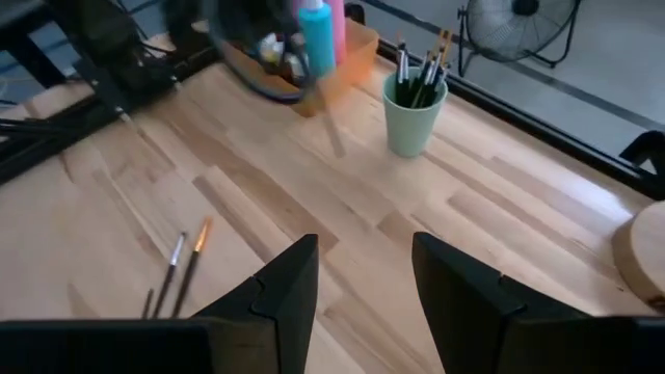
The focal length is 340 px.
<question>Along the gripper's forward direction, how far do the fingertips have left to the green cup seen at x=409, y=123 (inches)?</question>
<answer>13.2</answer>
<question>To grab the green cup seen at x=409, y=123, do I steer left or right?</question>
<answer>right</answer>
